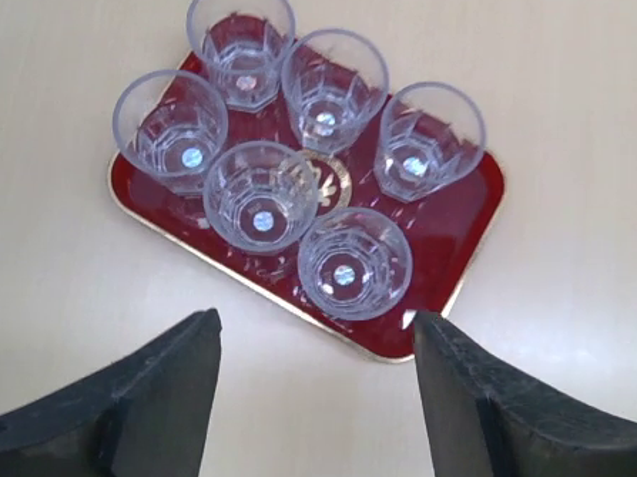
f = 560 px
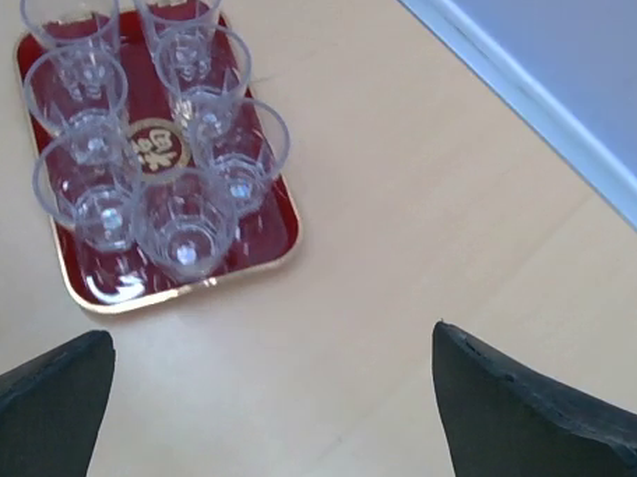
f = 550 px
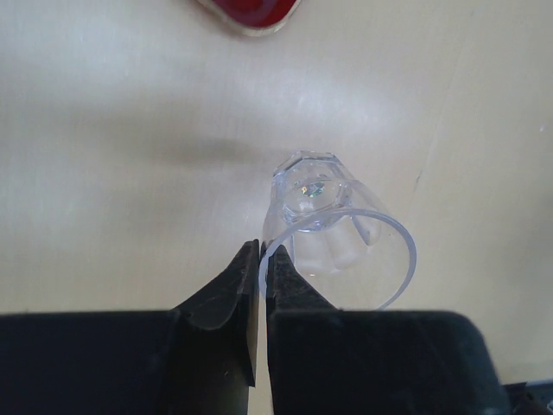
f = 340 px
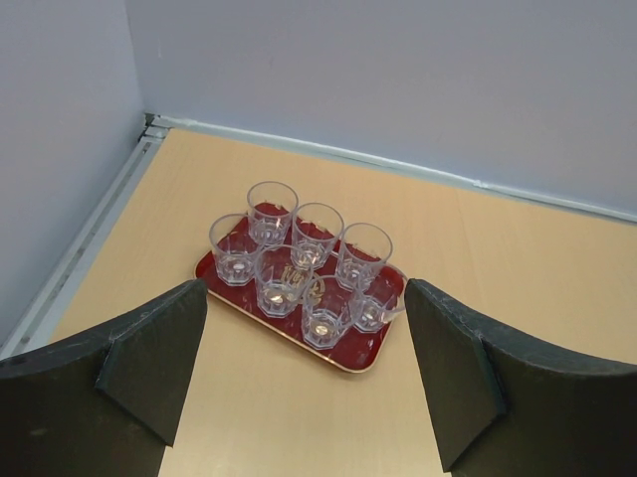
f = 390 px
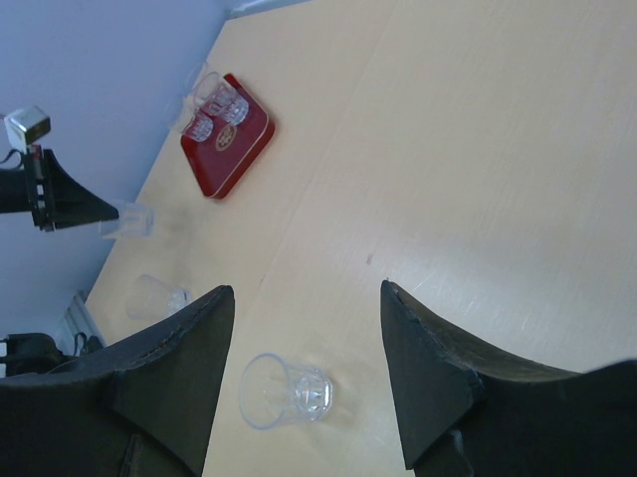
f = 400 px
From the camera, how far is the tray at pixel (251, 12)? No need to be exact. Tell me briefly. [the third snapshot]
Estimated at 20 cm.
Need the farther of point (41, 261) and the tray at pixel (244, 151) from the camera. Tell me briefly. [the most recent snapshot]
Probably point (41, 261).
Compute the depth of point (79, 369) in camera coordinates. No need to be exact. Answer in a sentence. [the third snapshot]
The depth is 3 cm.
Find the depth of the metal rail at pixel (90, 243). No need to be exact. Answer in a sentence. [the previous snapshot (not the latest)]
I'd estimate 50 cm.
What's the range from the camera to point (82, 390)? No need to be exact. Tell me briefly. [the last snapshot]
6 cm from the camera.
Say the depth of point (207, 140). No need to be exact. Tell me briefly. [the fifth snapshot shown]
Around 73 cm.
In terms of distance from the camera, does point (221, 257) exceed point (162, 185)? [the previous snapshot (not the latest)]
nope
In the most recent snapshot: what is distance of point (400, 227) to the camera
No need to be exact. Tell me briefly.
39 cm or so.
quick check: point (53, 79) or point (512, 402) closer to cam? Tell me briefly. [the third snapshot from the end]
Point (53, 79), it seems.
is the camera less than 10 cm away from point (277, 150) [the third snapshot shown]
nope
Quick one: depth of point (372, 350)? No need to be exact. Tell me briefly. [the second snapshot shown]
About 39 cm from the camera.
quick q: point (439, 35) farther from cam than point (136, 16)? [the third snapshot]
yep
